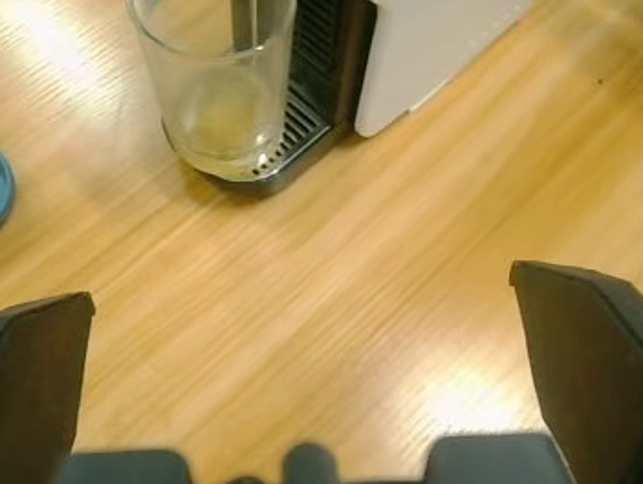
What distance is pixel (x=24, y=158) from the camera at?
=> 33.3 cm
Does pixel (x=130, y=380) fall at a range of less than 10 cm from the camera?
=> nope
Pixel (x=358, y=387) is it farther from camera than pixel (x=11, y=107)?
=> nope
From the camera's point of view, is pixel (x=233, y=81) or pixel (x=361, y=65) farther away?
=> pixel (x=361, y=65)
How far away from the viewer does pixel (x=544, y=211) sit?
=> 35.3 cm
